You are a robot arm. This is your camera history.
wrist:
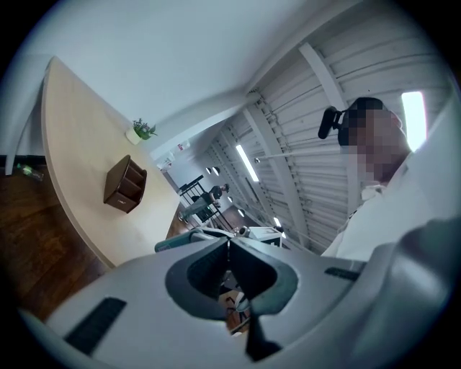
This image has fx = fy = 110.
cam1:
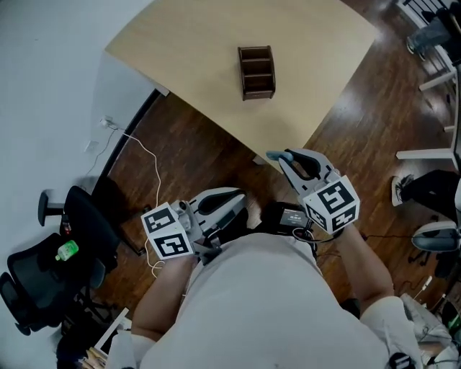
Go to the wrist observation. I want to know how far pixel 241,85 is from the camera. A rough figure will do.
1.5 m
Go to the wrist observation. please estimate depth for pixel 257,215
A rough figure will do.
4.4 m
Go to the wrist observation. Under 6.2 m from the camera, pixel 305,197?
yes
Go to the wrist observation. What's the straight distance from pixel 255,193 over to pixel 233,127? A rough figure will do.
2.6 m
